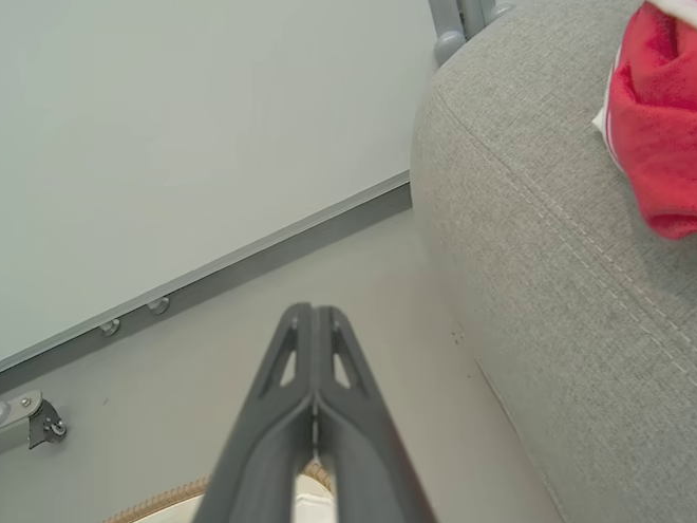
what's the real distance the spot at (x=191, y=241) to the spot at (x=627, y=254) 63.2 cm
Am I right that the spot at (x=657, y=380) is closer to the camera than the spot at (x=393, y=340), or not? yes
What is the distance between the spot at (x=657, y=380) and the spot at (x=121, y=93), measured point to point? 60.9 cm
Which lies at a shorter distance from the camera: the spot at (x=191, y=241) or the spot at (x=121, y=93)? the spot at (x=121, y=93)
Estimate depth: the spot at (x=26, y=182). 63.8 cm
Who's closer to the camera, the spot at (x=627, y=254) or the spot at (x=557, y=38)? the spot at (x=627, y=254)
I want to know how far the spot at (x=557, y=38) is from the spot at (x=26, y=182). 62.7 cm
